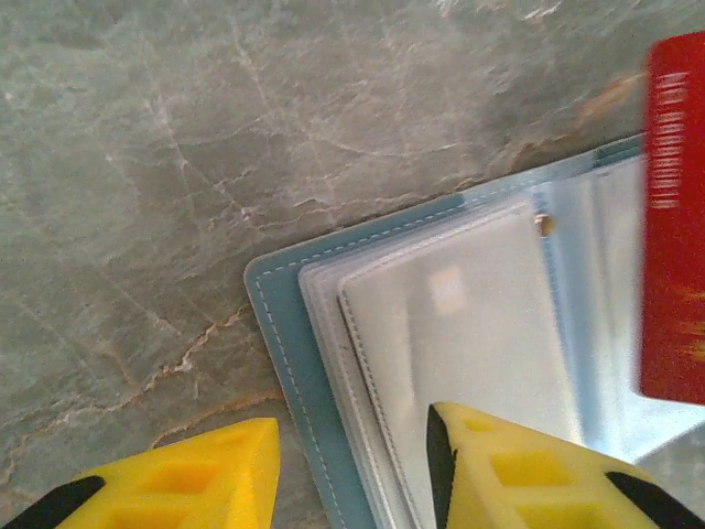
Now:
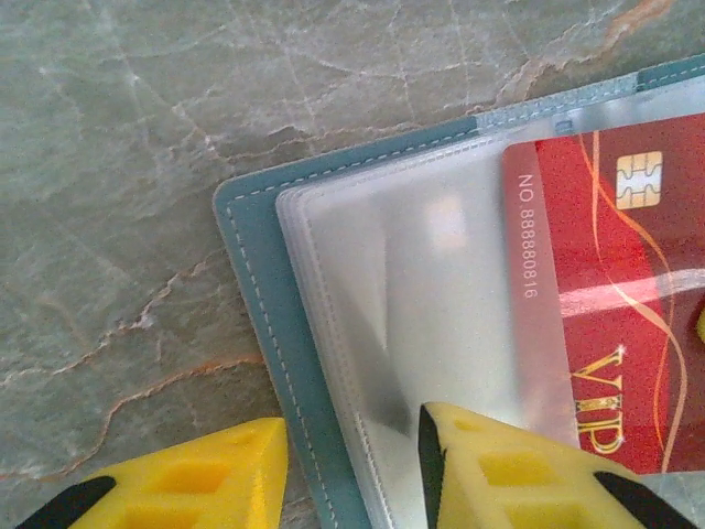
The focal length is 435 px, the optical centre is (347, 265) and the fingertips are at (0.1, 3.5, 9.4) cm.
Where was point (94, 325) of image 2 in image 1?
[141, 370]
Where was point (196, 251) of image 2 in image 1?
[231, 305]
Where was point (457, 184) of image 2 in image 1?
[454, 254]
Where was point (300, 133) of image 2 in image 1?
[320, 204]
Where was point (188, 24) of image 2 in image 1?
[230, 118]
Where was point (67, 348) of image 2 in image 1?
[118, 390]
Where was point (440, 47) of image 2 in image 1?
[438, 131]
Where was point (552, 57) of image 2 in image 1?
[531, 137]
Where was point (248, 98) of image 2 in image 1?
[278, 176]
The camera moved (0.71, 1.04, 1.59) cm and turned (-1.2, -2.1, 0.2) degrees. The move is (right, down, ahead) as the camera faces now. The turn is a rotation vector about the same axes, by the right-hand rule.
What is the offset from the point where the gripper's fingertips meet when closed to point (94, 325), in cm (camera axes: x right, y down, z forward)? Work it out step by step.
Same point in image 1: (141, 370)
Lens distortion: small
With the camera's turn undone = (141, 370) rotated by (1.2, 2.1, -0.2) degrees = (161, 359)
Shift in x = 161 - 94 = 67 px
Pixels from centre = 161 - 347 = -186 px
Depth = (focal length · move right - pixels from centre · move ahead) / shift = (435 · 0.71 - (-186) · 1.59) / 67 = (308.85 - (-295.74)) / 67 = 604.59 / 67 = 9.0 cm
Right of the camera = (x - centre x) · depth / focal length = (94 - 347) · 9.0 / 435 = -5.2 cm
Down from the camera = (y - centre y) · depth / focal length = (325 - 265) · 9.0 / 435 = 1.2 cm
From the fingertips = (right, down, depth) - fingertips = (-5.2, 1.2, 9.0) - (0.1, 3.5, 9.4) = (-5.3, -2.3, -0.4) cm
Is that point where the fingertips would close? no
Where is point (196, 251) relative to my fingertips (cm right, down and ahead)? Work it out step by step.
Same point in image 1: (231, 305)
Lens distortion: small
With the camera's turn undone = (231, 305) rotated by (1.2, 2.1, -0.2) degrees = (248, 296)
Shift in x = 248 - 196 = 52 px
Pixels from centre = 248 - 347 = -99 px
Depth = (focal length · move right - pixels from centre · move ahead) / shift = (435 · 0.71 - (-99) · 1.59) / 52 = (308.85 - (-157.41)) / 52 = 466.26 / 52 = 9.0 cm
Right of the camera = (x - centre x) · depth / focal length = (196 - 347) · 9.0 / 435 = -3.1 cm
Down from the camera = (y - centre y) · depth / focal length = (251 - 265) · 9.0 / 435 = -0.3 cm
From the fingertips = (right, down, depth) - fingertips = (-3.1, -0.3, 9.0) - (0.1, 3.5, 9.4) = (-3.2, -3.8, -0.4) cm
Is that point where the fingertips would close? no
